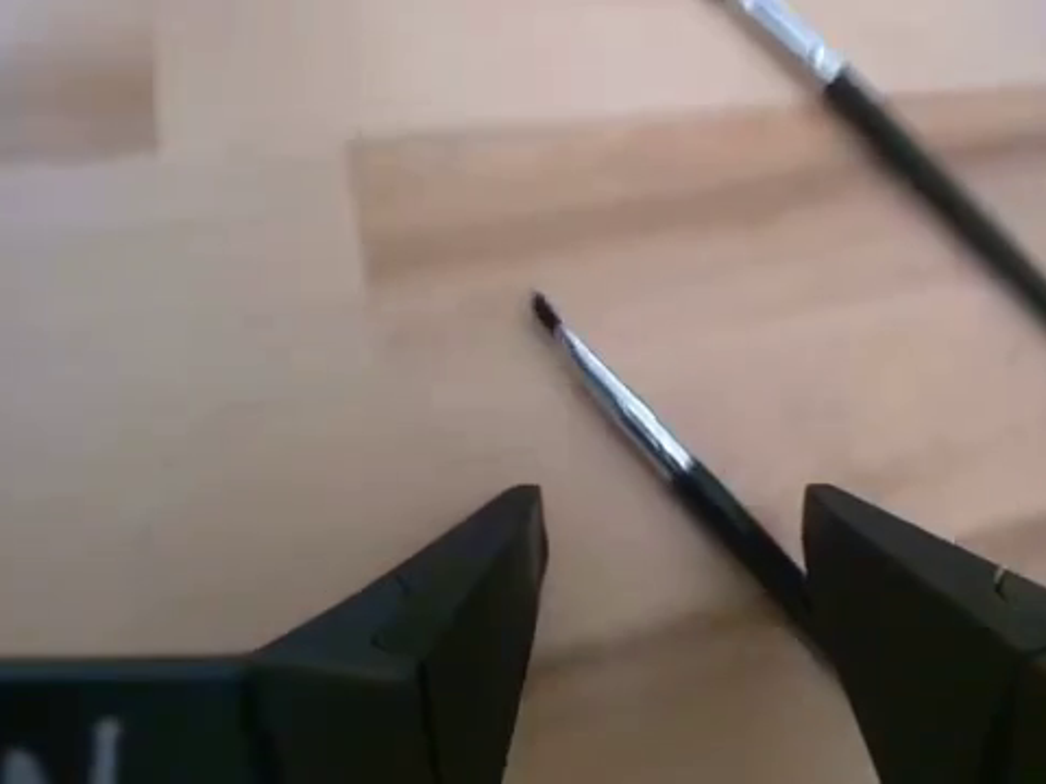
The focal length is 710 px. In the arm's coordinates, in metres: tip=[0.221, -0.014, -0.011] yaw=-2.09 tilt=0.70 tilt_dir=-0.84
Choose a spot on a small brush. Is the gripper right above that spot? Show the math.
Small brush: pixel (659, 445)
Spot straight below the gripper: (660, 528)
Offset right in the image ~ 0.000 m
Offset up in the image ~ 0.014 m
Image right, in the arm's axes = (cos(yaw), sin(yaw)) = (cos(-2.09), sin(-2.09)) = (-0.496, -0.868)
Image up, in the arm's axes = (-sin(yaw), cos(yaw)) = (0.868, -0.496)
Move = offset right * image right + offset up * image up = 0.000 * (-0.496, -0.868) + 0.014 * (0.868, -0.496) = (0.012, -0.007) m
Target = tip + move = (0.221, -0.014) + (0.012, -0.007) = (0.233, -0.021) m
Length of the move = sqrt(0.012**2 + (-0.007)**2) = 0.014 m
Lined up (within 0.02 m)? 0.014 < 0.02, so yes
